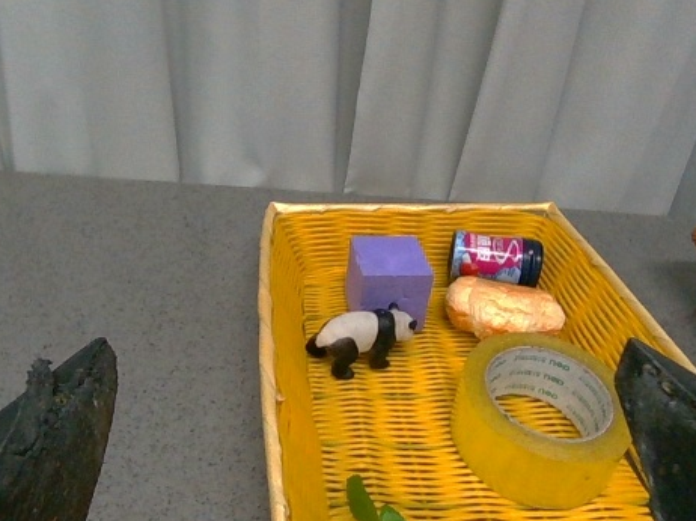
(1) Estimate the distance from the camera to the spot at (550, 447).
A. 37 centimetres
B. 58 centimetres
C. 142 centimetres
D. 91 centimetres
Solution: A. 37 centimetres
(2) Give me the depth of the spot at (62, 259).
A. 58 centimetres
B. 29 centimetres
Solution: A. 58 centimetres
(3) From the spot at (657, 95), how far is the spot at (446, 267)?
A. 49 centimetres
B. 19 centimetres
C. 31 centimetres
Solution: C. 31 centimetres
